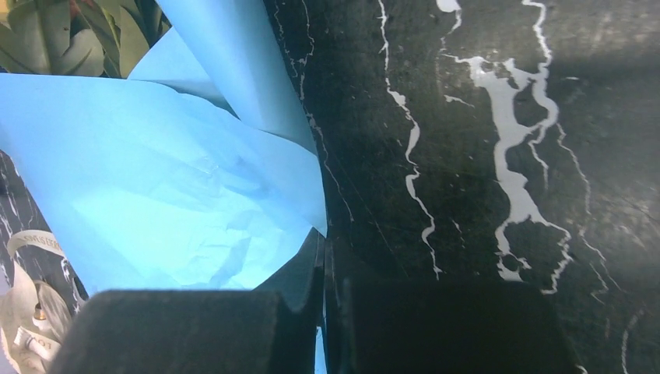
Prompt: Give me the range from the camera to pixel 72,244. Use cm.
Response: 21.3 centimeters.

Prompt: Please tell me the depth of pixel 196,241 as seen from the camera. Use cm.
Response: 18.4 centimeters.

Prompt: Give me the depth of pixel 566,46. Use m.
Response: 0.105 meters.

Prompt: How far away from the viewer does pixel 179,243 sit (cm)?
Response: 18.7 centimeters.

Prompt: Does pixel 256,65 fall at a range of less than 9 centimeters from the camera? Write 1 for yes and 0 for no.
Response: 0

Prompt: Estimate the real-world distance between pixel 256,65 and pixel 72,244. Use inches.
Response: 6.9 inches.

